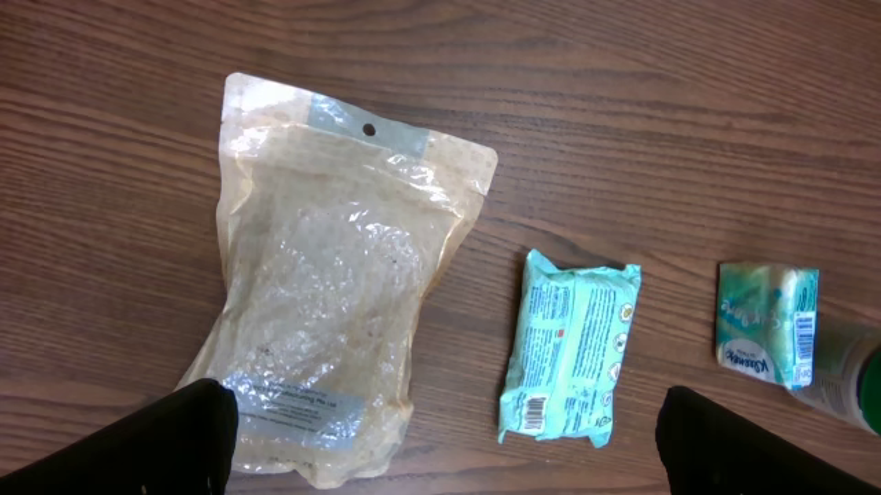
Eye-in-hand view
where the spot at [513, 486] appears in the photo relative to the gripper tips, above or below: Below.
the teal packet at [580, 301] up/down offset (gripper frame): 8 centimetres down.
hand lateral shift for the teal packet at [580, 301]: 9 centimetres to the right.
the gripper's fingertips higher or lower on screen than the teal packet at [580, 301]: Lower.
